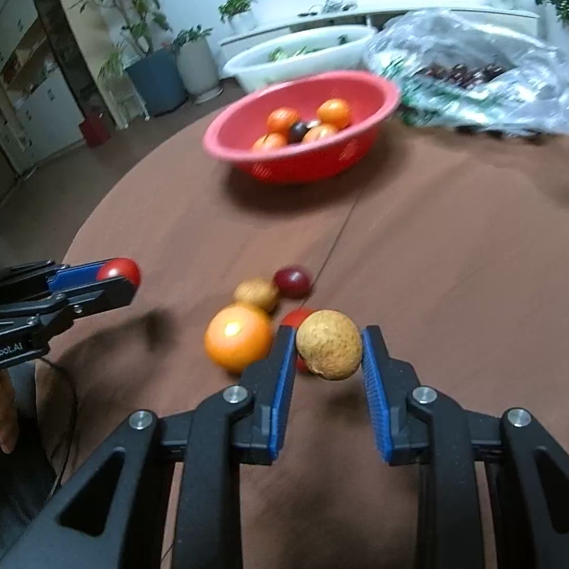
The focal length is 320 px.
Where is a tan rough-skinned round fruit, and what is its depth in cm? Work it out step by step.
Pixel: (327, 340)
Edge pixels: (311, 314), (350, 375)
Size in pixels = sqrt((350 - 311)^2 + (375 - 314)^2) = 72 px
True size ≈ 2.7 cm
Distance = focal length * true size / size in pixels = 320 * 2.7 / 72 = 12.0 cm
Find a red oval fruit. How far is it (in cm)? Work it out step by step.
Pixel: (293, 282)
Edge pixels: (284, 267), (302, 297)
Size in pixels = sqrt((302 - 284)^2 + (297 - 267)^2) = 35 px
True size ≈ 2.3 cm
Distance = focal length * true size / size in pixels = 320 * 2.3 / 35 = 21.0 cm
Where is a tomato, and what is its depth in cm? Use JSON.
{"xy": [125, 267], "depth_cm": 17.2}
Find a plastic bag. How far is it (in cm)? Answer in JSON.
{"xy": [546, 101], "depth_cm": 19.0}
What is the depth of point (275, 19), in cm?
178.5
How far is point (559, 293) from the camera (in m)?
0.165
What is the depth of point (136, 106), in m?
2.291
